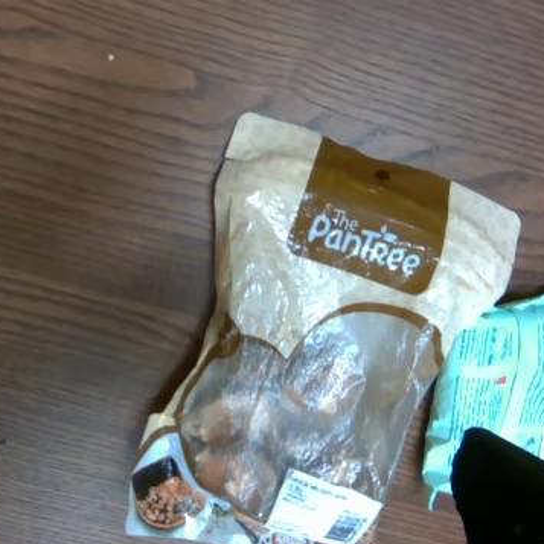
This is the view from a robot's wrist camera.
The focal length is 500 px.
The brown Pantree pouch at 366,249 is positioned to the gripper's right.
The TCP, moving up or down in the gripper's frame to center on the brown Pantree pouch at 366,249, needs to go 2.0 cm down.
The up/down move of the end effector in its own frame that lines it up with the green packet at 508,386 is 9.3 cm down.
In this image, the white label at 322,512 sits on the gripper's right.
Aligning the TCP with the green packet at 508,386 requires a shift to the right.
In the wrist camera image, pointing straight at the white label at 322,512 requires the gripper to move down.
